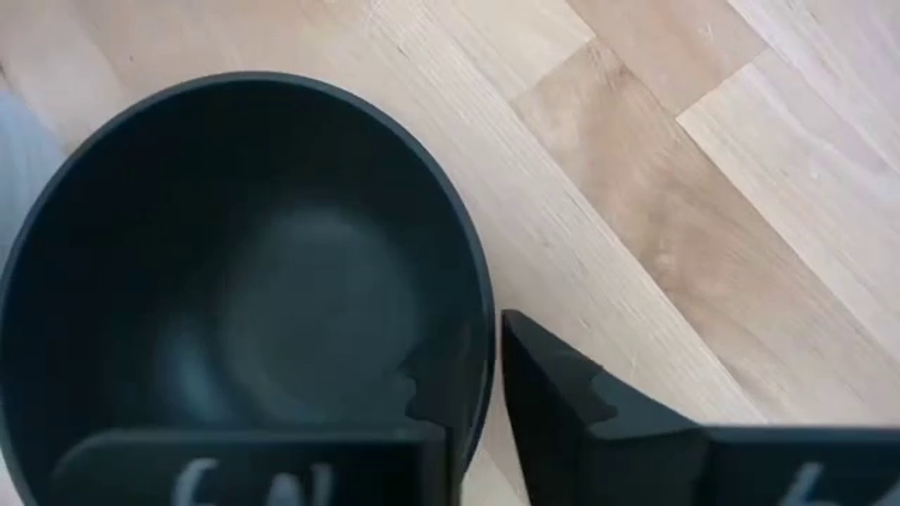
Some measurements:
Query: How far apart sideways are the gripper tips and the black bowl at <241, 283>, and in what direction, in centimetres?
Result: left by 8.7 centimetres
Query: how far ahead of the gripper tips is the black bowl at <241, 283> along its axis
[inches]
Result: 2.2 inches
